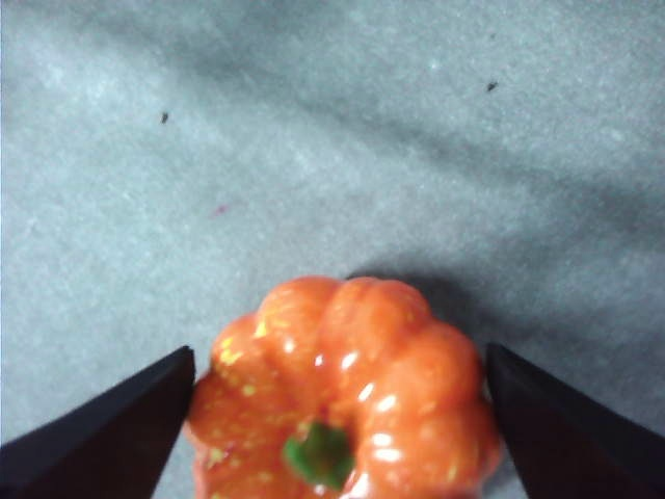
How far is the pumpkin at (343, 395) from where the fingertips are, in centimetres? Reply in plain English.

The straight-line distance between the gripper tips and the pumpkin at (343, 395) is 2.8 cm.

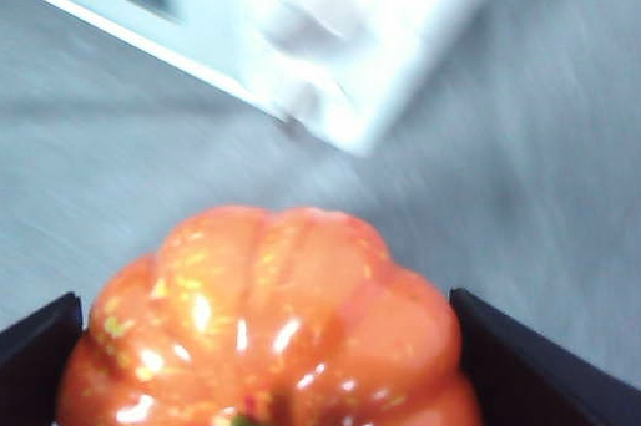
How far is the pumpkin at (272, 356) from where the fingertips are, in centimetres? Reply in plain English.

The straight-line distance between the gripper tips and the pumpkin at (272, 356) is 4.0 cm.

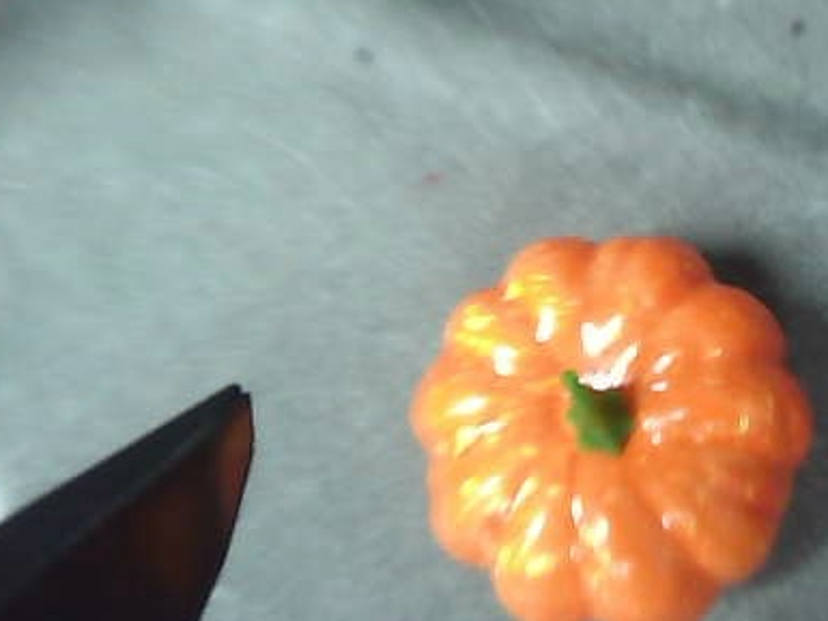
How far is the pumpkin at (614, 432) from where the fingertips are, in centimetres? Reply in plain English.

The straight-line distance between the gripper tips and the pumpkin at (614, 432) is 5.1 cm.

